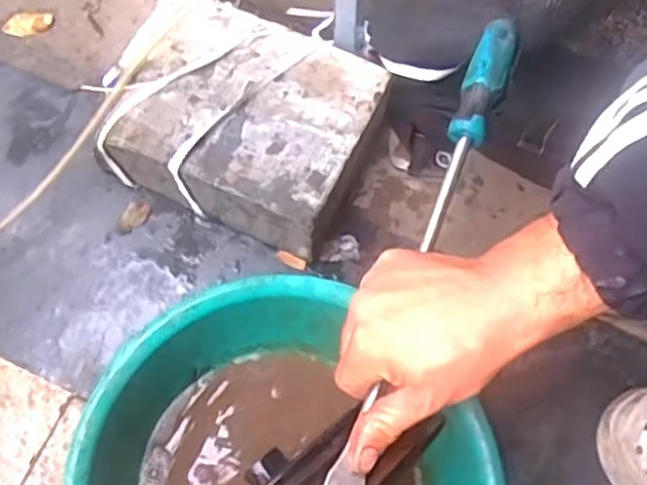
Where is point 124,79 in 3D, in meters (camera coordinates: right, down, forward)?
(-0.208, -0.170, 0.703)

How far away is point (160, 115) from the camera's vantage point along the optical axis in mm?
684

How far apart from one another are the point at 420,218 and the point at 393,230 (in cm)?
3.4

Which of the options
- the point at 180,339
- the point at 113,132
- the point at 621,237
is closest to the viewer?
the point at 621,237

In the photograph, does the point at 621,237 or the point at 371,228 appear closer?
the point at 621,237

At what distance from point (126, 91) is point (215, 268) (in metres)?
0.210

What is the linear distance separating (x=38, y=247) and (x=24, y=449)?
0.209 m

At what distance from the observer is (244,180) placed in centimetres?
66.5

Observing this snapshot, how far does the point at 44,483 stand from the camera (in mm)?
661

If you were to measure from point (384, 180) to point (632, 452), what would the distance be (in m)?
0.366

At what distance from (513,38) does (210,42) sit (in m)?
0.335

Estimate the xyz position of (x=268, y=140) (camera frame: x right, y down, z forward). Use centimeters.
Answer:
(-5.4, -10.2, 67.9)

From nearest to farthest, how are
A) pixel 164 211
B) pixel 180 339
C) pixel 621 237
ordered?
1. pixel 621 237
2. pixel 180 339
3. pixel 164 211

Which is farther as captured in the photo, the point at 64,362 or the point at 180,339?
the point at 64,362

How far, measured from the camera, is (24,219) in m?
0.738

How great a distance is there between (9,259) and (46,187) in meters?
0.088

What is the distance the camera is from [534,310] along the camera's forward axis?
1.269 ft

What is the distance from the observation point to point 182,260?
29.33 inches

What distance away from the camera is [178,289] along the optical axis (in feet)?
2.414

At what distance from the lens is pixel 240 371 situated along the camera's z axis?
0.694 meters

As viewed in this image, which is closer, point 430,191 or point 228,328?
point 228,328

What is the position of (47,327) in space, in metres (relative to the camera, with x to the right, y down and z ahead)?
(-0.286, 0.088, 0.704)

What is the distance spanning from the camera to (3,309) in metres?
0.703
